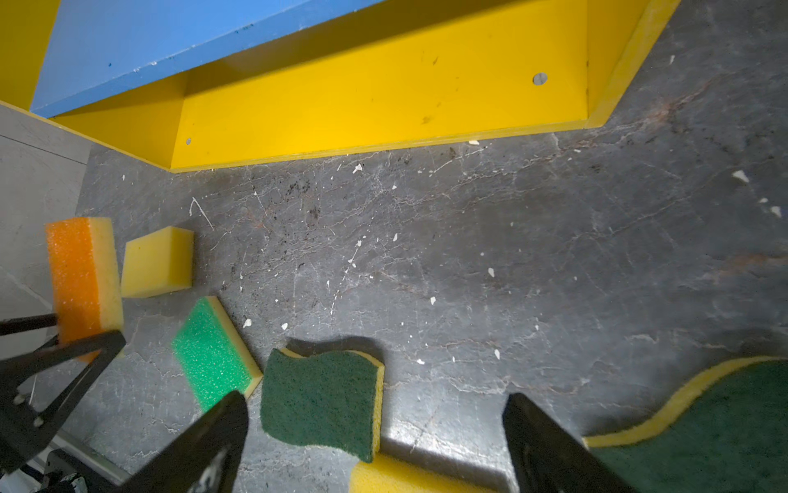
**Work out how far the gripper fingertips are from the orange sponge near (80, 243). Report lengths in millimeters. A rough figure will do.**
284 millimetres

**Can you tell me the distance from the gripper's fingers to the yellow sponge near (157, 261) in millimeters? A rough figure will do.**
368 millimetres

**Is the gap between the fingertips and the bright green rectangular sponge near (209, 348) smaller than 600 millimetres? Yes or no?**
Yes

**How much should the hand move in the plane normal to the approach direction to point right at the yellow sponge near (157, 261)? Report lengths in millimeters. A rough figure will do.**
Left by 268 millimetres and down by 82 millimetres

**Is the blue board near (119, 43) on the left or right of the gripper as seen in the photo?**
Left

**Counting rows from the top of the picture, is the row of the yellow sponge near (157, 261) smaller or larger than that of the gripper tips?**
Smaller

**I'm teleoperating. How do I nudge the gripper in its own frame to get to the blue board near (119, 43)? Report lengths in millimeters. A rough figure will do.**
Left by 197 millimetres, up by 123 millimetres and forward by 200 millimetres

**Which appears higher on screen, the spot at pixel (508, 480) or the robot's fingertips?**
The robot's fingertips

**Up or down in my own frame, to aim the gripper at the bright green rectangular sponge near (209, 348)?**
Down

